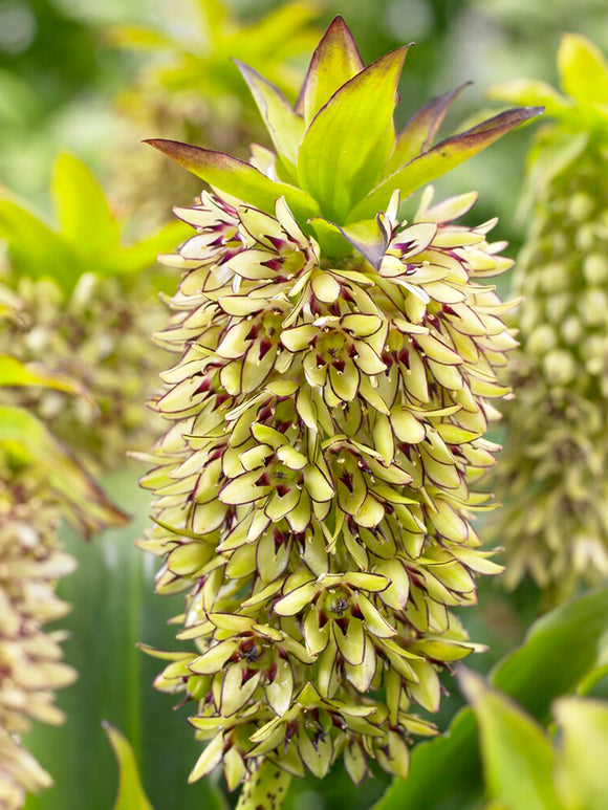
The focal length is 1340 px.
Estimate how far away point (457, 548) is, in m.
0.315
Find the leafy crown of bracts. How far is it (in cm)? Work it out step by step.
Position in the image: (342, 146)
Endpoints: (153, 146), (540, 108)
Size in the image = sqrt((540 - 153)^2 + (146 - 108)^2) = 389 px
Actual size: about 9.0 cm
Depth = focal length * actual size / size in the image = 1340 * 9.0 / 389 = 31.0 cm
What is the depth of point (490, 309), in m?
0.315
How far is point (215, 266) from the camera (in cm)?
31.0
